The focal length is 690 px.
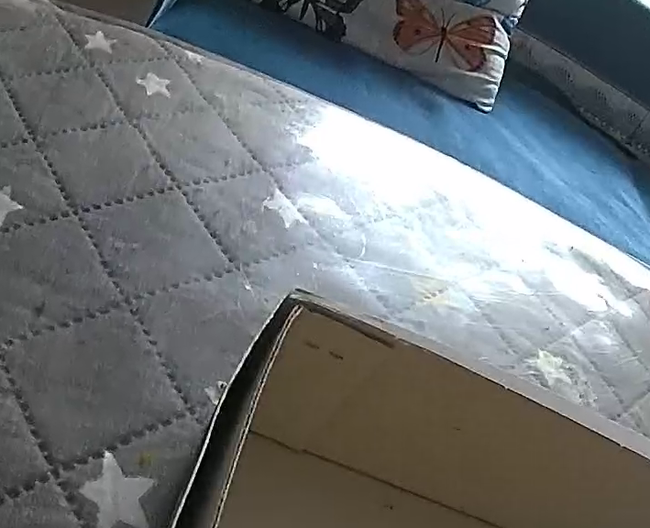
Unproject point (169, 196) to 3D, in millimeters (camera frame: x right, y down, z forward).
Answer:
(-69, -32, 300)

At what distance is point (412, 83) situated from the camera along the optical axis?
129.1 centimetres

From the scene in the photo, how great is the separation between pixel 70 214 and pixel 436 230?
19.3 cm

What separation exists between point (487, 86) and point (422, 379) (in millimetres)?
1243

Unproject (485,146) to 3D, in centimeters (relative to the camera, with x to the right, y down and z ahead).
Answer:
(29.3, -23.0, 125.2)

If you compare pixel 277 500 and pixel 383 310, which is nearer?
pixel 277 500

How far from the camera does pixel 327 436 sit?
0.220 metres

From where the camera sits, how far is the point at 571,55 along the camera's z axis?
159.1 centimetres

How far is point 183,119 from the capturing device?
34.5 centimetres

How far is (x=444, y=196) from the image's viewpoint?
0.400 m

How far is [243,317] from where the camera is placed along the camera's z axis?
0.268m

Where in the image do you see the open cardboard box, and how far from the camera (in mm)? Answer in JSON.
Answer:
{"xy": [571, 498], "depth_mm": 224}

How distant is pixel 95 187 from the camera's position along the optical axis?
0.286 metres

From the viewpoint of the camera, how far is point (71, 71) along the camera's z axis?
0.339 meters

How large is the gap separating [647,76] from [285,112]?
1528 millimetres

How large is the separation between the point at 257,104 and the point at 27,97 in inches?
5.12

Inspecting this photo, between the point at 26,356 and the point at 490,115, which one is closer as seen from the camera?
the point at 26,356
